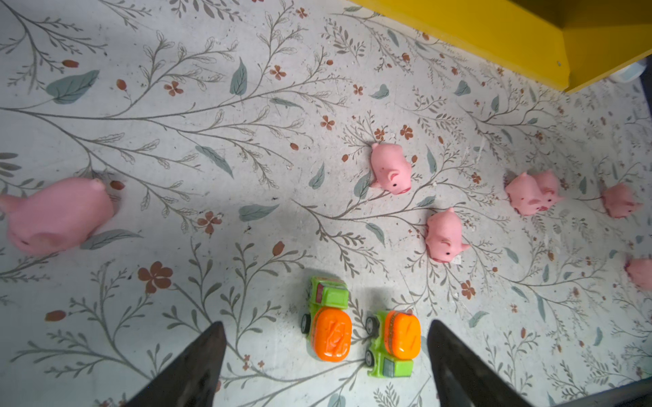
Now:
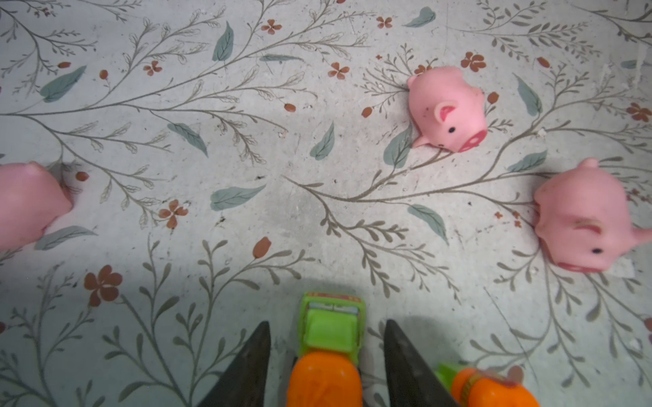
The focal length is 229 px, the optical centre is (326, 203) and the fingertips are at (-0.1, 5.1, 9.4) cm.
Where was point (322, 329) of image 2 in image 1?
[333, 296]
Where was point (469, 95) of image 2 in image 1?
[405, 167]
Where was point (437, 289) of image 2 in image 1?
[378, 272]
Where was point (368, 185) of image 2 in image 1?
[344, 209]
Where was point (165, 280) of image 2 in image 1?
[209, 272]
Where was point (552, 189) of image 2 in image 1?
[435, 220]
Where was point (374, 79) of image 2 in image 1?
[350, 133]
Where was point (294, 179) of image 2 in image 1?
[298, 201]
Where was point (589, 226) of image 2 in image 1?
[446, 242]
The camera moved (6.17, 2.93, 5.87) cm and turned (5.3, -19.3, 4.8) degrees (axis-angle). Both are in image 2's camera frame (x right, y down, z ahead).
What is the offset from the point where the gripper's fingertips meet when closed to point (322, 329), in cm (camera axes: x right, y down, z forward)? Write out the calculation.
In image 1: (333, 296)
Lens distortion: small
Without the rotation = (333, 296) rotated by (-5.3, 19.3, -4.8) degrees = (426, 326)
Disparity in x = 426 − 322 = 104 px
Pixels from centre = 426 − 326 = 100 px
Depth = (focal length × move right − pixels from centre × move ahead) / disparity = (229 × 6.17 − 100 × 5.87) / 104 = (1412.93 − 587) / 104 = 825.93 / 104 = 7.9 cm
Right of the camera ≈ -0.1 cm
Down from the camera ≈ 4.1 cm
Offset = (right, down, depth) − fingertips = (-0.1, 4.1, 7.9) − (-0.1, 5.1, 9.4) = (0.0, -1.0, -1.5) cm
Between the fingers? maybe
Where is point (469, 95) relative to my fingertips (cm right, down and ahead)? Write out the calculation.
In image 1: (405, 167)
Lens distortion: small
Without the rotation = (405, 167) rotated by (-5.3, 19.3, -4.8) degrees = (502, 172)
Disparity in y = 172 − 95 = 77 px
Pixels from centre = 172 − 203 = -31 px
Depth = (focal length × move down − pixels from centre × move ahead) / disparity = (229 × 2.93 − (-31) × 5.87) / 77 = (670.97 − (-181.97)) / 77 = 852.94 / 77 = 11.1 cm
Right of the camera ≈ 7.0 cm
Down from the camera ≈ -4.9 cm
Offset = (right, down, depth) − fingertips = (7.0, -4.9, 11.1) − (-0.1, 5.1, 9.4) = (7.1, -10.0, 1.7) cm
Between the fingers? no
